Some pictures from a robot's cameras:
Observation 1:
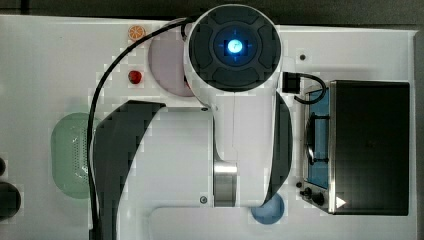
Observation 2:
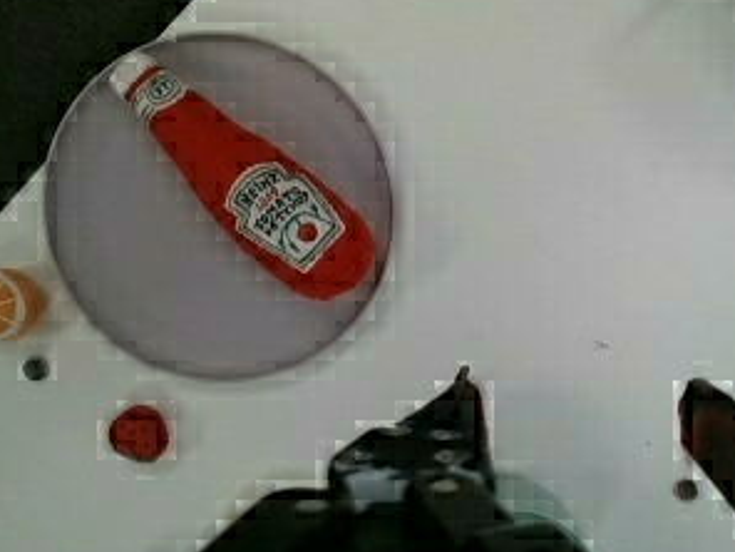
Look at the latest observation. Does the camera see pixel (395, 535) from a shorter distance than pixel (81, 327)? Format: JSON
{"answer": true}

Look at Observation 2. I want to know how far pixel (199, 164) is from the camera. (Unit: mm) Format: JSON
{"answer_mm": 530}

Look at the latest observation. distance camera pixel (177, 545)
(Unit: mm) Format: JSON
{"answer_mm": 588}

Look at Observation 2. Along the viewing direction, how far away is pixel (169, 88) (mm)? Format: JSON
{"answer_mm": 545}

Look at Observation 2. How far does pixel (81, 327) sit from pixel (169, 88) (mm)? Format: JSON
{"answer_mm": 192}

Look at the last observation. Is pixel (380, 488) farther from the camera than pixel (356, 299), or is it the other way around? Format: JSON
{"answer": "pixel (356, 299)"}

